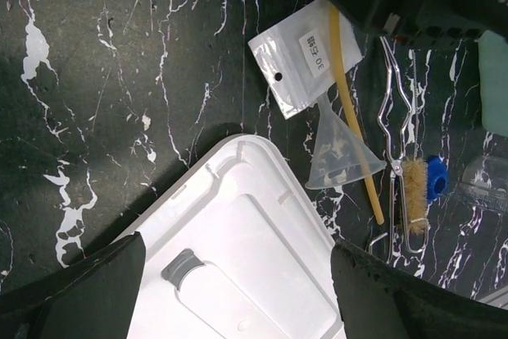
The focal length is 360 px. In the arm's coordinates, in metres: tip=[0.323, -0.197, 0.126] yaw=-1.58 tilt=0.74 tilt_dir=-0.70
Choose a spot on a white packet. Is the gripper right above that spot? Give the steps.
White packet: at (291, 48)
Where the gripper would land: (155, 181)
Offset right in the image: about 0.096 m
Offset up in the image: about 0.085 m
Image right, in the arm's axes = (cos(yaw), sin(yaw)) = (cos(-1.58), sin(-1.58)) = (-0.009, -1.000)
Image up, in the arm's axes = (-sin(yaw), cos(yaw)) = (1.000, -0.009)
Move = offset right * image right + offset up * image up = 0.096 * (-0.009, -1.000) + 0.085 * (1.000, -0.009) = (0.084, -0.097) m
Goal = tip + move = (0.323, -0.197) + (0.084, -0.097) = (0.407, -0.294) m
Length of the move = sqrt(0.084^2 + (-0.097)^2) = 0.128 m
Lined up (within 0.02 m)? 0.128 >= 0.02, so no
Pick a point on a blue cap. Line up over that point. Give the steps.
Blue cap: at (438, 176)
Where the gripper would land: (155, 181)
Offset right in the image: about 0.300 m
Offset up in the image: about -0.032 m
Image right, in the arm's axes = (cos(yaw), sin(yaw)) = (cos(-1.58), sin(-1.58)) = (-0.009, -1.000)
Image up, in the arm's axes = (-sin(yaw), cos(yaw)) = (1.000, -0.009)
Move = offset right * image right + offset up * image up = 0.300 * (-0.009, -1.000) + (-0.032) * (1.000, -0.009) = (-0.035, -0.300) m
Goal = tip + move = (0.323, -0.197) + (-0.035, -0.300) = (0.288, -0.497) m
Length of the move = sqrt((-0.035)^2 + (-0.300)^2) = 0.302 m
Lined up before moving (within 0.02 m)? 0.302 >= 0.02, so no
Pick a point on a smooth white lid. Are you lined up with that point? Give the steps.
Smooth white lid: at (219, 332)
Where the gripper would land: (155, 181)
Offset right in the image: about 0.044 m
Offset up in the image: about -0.139 m
Image right, in the arm's axes = (cos(yaw), sin(yaw)) = (cos(-1.58), sin(-1.58)) = (-0.009, -1.000)
Image up, in the arm's axes = (-sin(yaw), cos(yaw)) = (1.000, -0.009)
Move = offset right * image right + offset up * image up = 0.044 * (-0.009, -1.000) + (-0.139) * (1.000, -0.009) = (-0.139, -0.043) m
Goal = tip + move = (0.323, -0.197) + (-0.139, -0.043) = (0.184, -0.240) m
Length of the move = sqrt((-0.139)^2 + (-0.043)^2) = 0.145 m
Lined up (within 0.02 m)? 0.145 >= 0.02, so no
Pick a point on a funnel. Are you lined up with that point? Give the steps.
Funnel: at (344, 160)
Where the gripper would land: (155, 181)
Offset right in the image: about 0.163 m
Offset up in the image: about -0.001 m
Image right, in the arm's axes = (cos(yaw), sin(yaw)) = (cos(-1.58), sin(-1.58)) = (-0.009, -1.000)
Image up, in the arm's axes = (-sin(yaw), cos(yaw)) = (1.000, -0.009)
Move = offset right * image right + offset up * image up = 0.163 * (-0.009, -1.000) + (-0.001) * (1.000, -0.009) = (-0.002, -0.163) m
Goal = tip + move = (0.323, -0.197) + (-0.002, -0.163) = (0.321, -0.360) m
Length of the move = sqrt((-0.002)^2 + (-0.163)^2) = 0.163 m
Lined up (within 0.02 m)? 0.163 >= 0.02, so no
